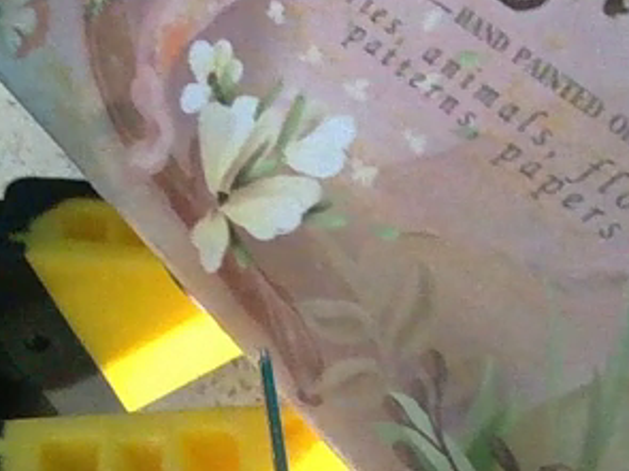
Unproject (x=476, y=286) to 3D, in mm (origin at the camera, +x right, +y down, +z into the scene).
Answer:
(21, 7, 108)

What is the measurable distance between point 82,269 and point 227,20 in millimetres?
66

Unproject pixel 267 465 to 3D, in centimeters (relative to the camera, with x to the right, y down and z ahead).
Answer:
(-0.8, 3.8, 13.8)

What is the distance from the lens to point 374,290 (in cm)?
11.7

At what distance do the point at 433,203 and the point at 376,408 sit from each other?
0.029m

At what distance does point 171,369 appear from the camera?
0.196 meters

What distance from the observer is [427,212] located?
0.112 meters

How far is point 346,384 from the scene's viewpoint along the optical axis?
0.388ft

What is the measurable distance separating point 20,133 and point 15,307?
0.439ft

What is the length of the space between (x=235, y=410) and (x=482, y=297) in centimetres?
5.6

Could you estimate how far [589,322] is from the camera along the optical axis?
10.0 cm

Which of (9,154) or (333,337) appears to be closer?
(333,337)

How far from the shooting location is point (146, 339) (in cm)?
18.8

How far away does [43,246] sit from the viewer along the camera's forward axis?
0.559 ft

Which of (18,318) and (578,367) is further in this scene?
(18,318)

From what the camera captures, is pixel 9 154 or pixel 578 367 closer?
pixel 578 367

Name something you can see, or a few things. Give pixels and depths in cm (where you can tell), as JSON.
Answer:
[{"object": "thin dark metal key", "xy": [282, 465]}, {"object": "pink tin", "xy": [613, 293], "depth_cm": 9.9}]

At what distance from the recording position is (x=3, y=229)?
0.173 meters
